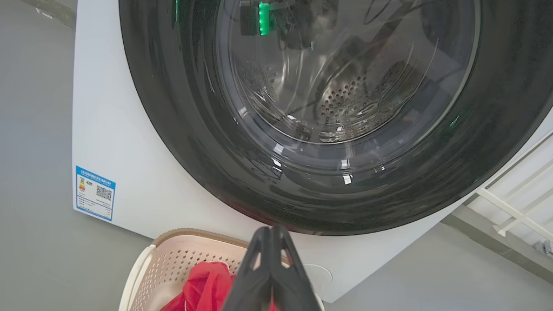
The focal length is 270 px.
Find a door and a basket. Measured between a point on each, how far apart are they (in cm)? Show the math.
Door: pixel (501, 132), depth ≈ 29.8 cm
Basket: pixel (138, 279), depth ≈ 34.4 cm
Offset in the image plane ≈ 47.6 cm
Depth offset = 34.4 − 29.8 = 4.6 cm
Total distance = √(offset in the image plane² + depth offset²) = √(47.6² + 4.6²) = 47.8 cm
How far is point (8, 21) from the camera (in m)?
0.678
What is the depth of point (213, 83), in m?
0.320
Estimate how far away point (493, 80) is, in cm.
28.1
